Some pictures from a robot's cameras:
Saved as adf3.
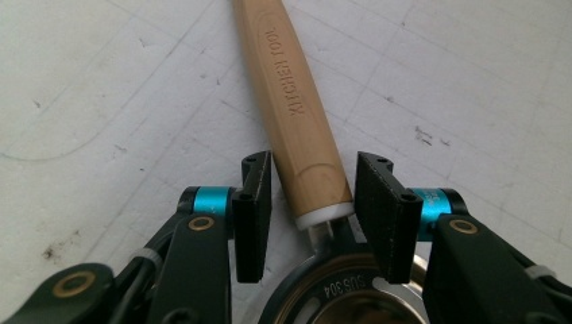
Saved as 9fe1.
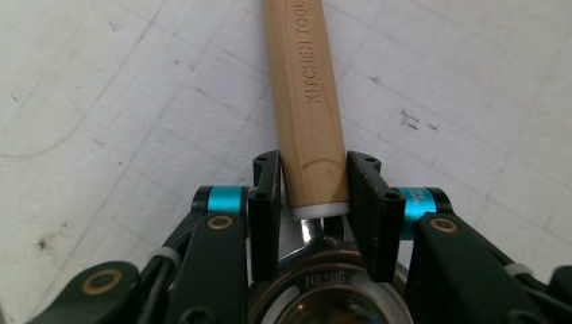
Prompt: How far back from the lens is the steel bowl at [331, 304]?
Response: ~0.084 m

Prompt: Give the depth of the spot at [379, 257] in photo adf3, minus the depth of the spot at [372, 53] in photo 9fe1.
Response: -0.043 m

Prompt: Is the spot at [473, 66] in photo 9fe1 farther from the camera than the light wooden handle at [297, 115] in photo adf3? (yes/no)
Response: yes

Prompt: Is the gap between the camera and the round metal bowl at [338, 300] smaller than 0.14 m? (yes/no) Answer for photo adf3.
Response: yes

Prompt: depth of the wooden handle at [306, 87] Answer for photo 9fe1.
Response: ~0.091 m

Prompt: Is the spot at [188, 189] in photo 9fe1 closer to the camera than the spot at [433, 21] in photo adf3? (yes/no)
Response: yes

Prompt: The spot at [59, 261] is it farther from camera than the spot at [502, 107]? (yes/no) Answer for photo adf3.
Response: no

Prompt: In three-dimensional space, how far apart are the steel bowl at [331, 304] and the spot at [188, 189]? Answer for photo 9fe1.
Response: ~0.064 m

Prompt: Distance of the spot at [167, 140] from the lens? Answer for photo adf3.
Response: ~0.114 m

